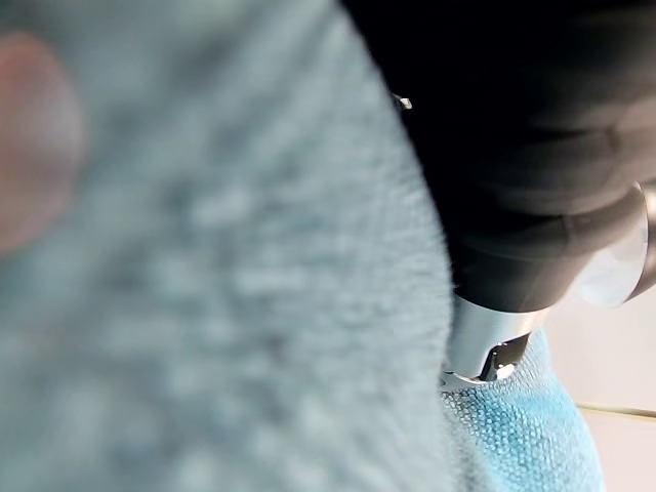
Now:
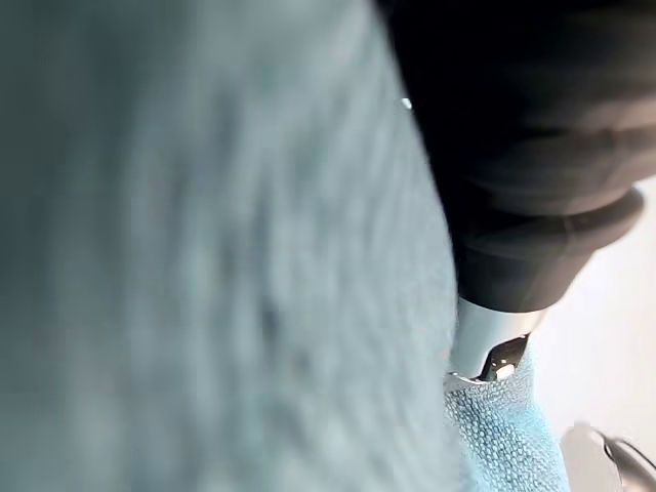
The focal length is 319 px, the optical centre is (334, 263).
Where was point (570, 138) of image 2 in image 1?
on the gripper
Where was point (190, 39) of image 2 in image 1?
out of view
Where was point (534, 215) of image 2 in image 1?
on the gripper
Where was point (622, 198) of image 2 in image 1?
on the gripper
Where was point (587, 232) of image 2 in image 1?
on the gripper
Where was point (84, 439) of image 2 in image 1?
out of view
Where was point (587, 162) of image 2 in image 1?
on the gripper
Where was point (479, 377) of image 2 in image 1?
on the gripper
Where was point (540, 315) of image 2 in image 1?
on the gripper
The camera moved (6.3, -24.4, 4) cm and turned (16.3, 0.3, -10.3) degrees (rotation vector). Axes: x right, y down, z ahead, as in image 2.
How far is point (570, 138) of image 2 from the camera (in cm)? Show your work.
In image 1: it moves with the camera, so can't triangulate
Estimated depth: about 4.9 cm
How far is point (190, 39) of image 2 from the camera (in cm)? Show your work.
In image 1: out of view, so can't triangulate
Estimated depth: about 3.2 cm
